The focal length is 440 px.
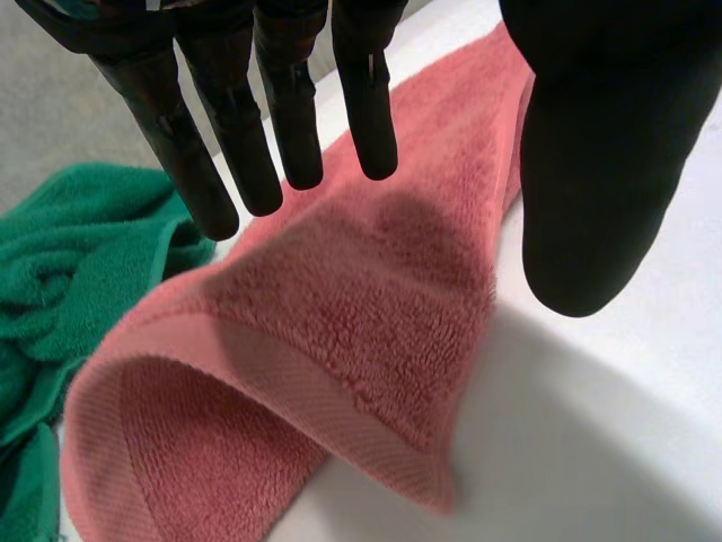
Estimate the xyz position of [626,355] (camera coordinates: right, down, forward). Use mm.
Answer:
(102, 31, 170)

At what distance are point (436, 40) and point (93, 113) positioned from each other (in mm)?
453

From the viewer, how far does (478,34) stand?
16.51 inches

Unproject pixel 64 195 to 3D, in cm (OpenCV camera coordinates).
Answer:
(-22.4, -6.0, 33.1)

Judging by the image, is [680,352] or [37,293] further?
[37,293]

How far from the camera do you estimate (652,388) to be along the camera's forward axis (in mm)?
160

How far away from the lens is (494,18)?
435 mm

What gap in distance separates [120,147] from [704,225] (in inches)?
26.03

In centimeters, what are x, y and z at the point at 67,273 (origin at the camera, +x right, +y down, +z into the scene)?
(-19.3, -0.1, 28.8)

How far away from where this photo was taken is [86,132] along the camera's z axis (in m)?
0.590

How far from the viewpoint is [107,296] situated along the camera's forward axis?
0.280 m

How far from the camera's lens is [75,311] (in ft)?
0.919

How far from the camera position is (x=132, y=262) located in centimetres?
28.6

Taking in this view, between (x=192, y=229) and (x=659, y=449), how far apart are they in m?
0.289

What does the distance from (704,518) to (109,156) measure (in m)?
0.701

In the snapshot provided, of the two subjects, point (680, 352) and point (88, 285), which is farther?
point (88, 285)

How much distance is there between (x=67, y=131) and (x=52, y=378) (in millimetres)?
437

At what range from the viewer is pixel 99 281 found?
0.284 meters

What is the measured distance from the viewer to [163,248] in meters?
0.288

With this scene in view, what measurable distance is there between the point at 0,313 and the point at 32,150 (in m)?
0.407

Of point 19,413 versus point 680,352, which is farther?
point 19,413
